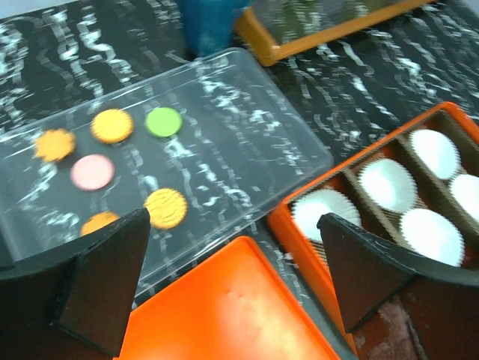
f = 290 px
Operator: Which one is the hand closer to, the white paper liner near 390,185 or the orange lid?
Robot: the orange lid
Operator: Which one is the hand closer to, the chip cookie near 167,205 or the blue mug?
Robot: the chip cookie
